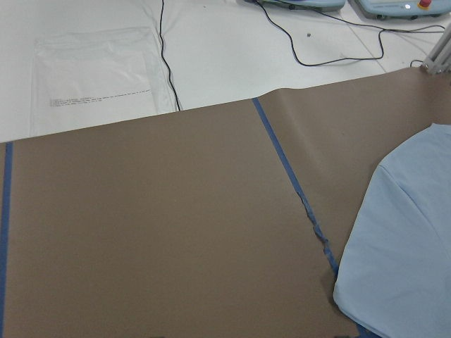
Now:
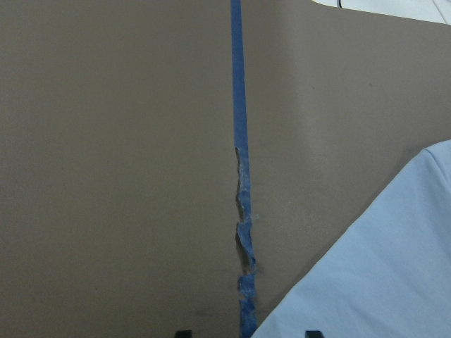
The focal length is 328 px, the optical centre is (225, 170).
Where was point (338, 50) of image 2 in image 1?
[320, 117]
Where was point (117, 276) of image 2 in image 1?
[278, 263]
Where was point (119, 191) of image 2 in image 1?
[260, 229]
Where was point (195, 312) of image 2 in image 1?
[313, 267]
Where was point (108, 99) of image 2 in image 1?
[229, 186]
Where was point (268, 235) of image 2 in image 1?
[327, 228]
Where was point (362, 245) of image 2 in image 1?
[365, 219]
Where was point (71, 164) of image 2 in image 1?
[234, 224]
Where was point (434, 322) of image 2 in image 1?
[402, 242]
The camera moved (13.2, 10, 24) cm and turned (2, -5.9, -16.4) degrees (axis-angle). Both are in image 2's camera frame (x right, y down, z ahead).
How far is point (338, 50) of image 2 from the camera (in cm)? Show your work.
Same point in image 1: (320, 117)
Lens distortion: small
Without the rotation = (320, 117) rotated by (-2, 5.9, 16.4) degrees = (367, 162)
Parallax in y = 162 - 50 = 112 px
Pixels from centre = 162 - 170 = -8 px
Depth = (focal length * move down - pixels from centre * move ahead) / parallax = (328 * 10 - (-8) * 24) / 112 = (3280 - (-192)) / 112 = 3472 / 112 = 31.0 cm
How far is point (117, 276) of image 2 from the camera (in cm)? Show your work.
Same point in image 1: (278, 263)
Lens distortion: small
Without the rotation = (278, 263) rotated by (-2, 5.9, 16.4) degrees = (282, 294)
Parallax in x = 282 - 117 = 165 px
Pixels from centre = 282 - 225 = 57 px
Depth = (focal length * move right - pixels from centre * move ahead) / parallax = (328 * 13.2 - 57 * 24) / 165 = (4329.6 - 1368) / 165 = 2961.6 / 165 = 17.9 cm
